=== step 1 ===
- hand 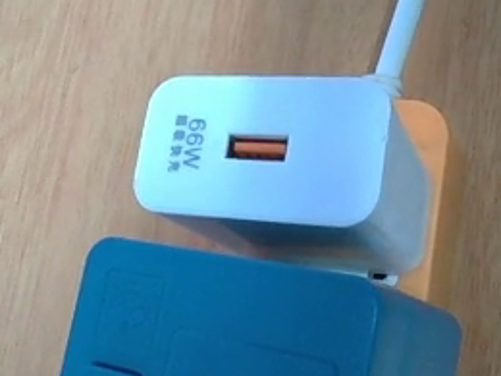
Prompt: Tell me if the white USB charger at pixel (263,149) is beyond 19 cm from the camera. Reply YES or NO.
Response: NO.

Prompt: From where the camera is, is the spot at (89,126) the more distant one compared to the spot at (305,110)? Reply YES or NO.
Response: YES.

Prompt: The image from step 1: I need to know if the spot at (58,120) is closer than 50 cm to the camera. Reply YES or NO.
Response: YES.

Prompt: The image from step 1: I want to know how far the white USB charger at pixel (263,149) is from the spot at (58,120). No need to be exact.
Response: 14 cm.

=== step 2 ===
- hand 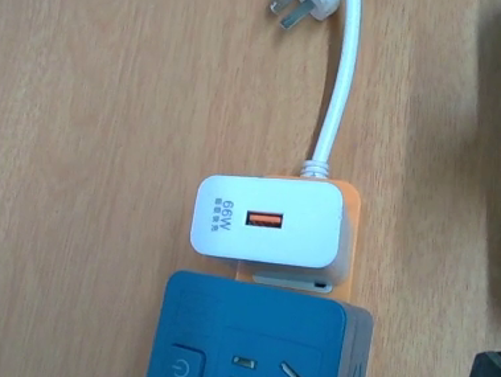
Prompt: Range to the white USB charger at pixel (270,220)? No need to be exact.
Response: 17 cm.

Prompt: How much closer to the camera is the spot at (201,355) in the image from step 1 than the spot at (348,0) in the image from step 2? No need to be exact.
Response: 12 cm.

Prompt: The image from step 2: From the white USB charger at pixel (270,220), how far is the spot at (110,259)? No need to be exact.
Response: 13 cm.

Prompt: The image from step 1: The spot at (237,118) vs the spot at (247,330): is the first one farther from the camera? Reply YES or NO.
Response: YES.

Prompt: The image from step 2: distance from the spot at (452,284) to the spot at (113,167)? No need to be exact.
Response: 18 cm.

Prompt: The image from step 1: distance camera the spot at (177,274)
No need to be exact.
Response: 13 cm.

